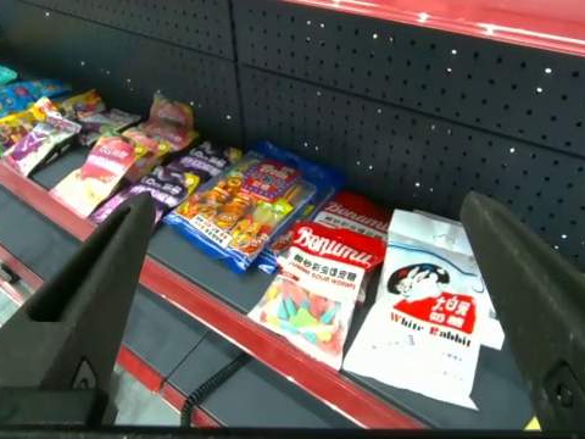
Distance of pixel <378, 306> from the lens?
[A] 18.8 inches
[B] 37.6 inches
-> [A] 18.8 inches
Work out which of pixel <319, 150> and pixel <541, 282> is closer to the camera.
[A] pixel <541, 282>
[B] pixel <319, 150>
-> [A] pixel <541, 282>
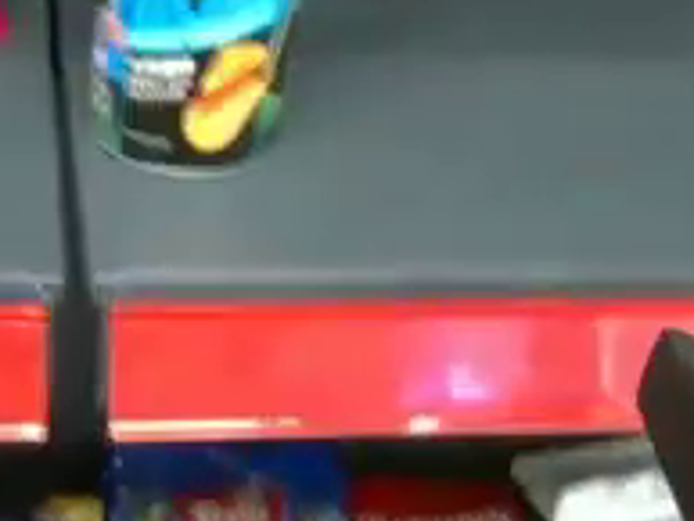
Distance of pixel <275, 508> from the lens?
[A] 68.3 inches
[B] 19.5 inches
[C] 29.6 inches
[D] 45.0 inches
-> [C] 29.6 inches
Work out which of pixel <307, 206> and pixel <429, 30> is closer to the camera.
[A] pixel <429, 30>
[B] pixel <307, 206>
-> [B] pixel <307, 206>
